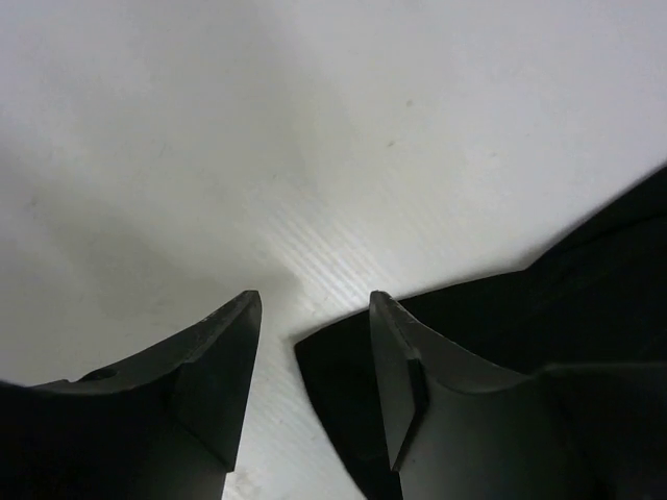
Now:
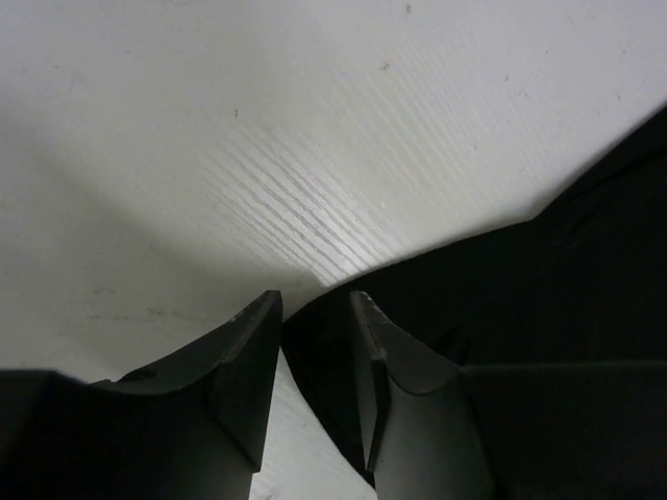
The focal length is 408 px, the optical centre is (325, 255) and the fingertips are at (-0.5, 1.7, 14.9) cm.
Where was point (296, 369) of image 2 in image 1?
[309, 385]
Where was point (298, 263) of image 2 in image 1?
[315, 293]
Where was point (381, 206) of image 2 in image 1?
[386, 253]
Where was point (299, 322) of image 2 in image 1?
[314, 343]
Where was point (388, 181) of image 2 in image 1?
[392, 233]
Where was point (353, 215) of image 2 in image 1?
[363, 258]
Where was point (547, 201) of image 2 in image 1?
[537, 255]
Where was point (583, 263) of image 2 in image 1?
[573, 312]
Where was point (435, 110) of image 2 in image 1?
[433, 179]
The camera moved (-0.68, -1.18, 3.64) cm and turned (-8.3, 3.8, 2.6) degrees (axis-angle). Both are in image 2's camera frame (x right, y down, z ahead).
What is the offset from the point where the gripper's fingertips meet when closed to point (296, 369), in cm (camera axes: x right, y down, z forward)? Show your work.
Same point in image 1: (309, 385)
Lens distortion: small
Without the rotation = (309, 385) rotated by (8.3, -3.8, -2.6) degrees = (287, 324)
Shift in y = 324 − 369 = -45 px
Pixels from centre = 324 − 255 = 69 px
Depth = (focal length × move down − pixels from centre × move ahead) / shift = (408 × (-1.18) − 69 × 3.64) / (-45) = (-481.44 − 251.16) / (-45) = -732.6 / (-45) = 16.3 cm
Right of the camera = (x − centre x) × depth / focal length = (296 − 325) × 16.3 / 408 = -1.2 cm
Down from the camera = (y − centre y) × depth / focal length = (369 − 255) × 16.3 / 408 = 4.6 cm
Offset = (right, down, depth) − fingertips = (-1.2, 4.6, 16.3) − (-0.5, 1.7, 14.9) = (-0.7, 2.9, 1.4) cm
Is that point where the fingertips would close? no
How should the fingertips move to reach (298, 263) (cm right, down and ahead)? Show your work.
Same point in image 1: (315, 293)
Lens distortion: small
Without the rotation = (315, 293) rotated by (8.3, -3.8, -2.6) degrees = (288, 235)
Shift in y = 235 − 263 = -28 px
Pixels from centre = 235 − 255 = -20 px
Depth = (focal length × move down − pixels from centre × move ahead) / shift = (408 × (-1.18) − (-20) × 3.64) / (-28) = (-481.44 − (-72.8)) / (-28) = -408.64 / (-28) = 14.6 cm
Right of the camera = (x − centre x) × depth / focal length = (298 − 325) × 14.6 / 408 = -1.0 cm
Down from the camera = (y − centre y) × depth / focal length = (263 − 255) × 14.6 / 408 = 0.3 cm
Offset = (right, down, depth) − fingertips = (-1.0, 0.3, 14.6) − (-0.5, 1.7, 14.9) = (-0.5, -1.4, -0.3) cm
Is that point where the fingertips would close? maybe
